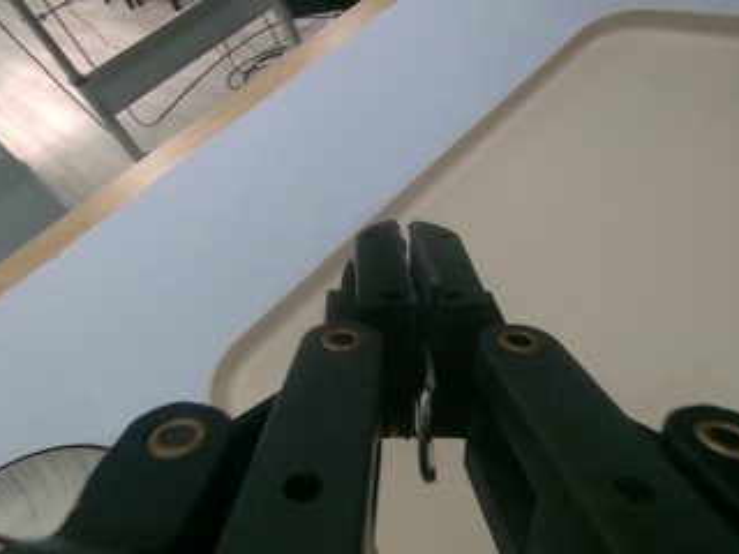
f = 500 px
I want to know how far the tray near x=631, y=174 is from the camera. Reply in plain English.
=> In this image, the depth of the tray near x=631, y=174 is roughly 26.5 centimetres.
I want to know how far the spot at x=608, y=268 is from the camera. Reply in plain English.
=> In this image, the depth of the spot at x=608, y=268 is roughly 23.2 centimetres.
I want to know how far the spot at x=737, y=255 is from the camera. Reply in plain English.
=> In this image, the depth of the spot at x=737, y=255 is roughly 21.6 centimetres.
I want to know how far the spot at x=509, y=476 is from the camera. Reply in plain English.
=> In this image, the depth of the spot at x=509, y=476 is roughly 7.4 centimetres.
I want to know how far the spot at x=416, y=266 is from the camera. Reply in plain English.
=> In this image, the depth of the spot at x=416, y=266 is roughly 10.7 centimetres.
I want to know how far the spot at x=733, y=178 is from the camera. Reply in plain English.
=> In this image, the depth of the spot at x=733, y=178 is roughly 24.3 centimetres.
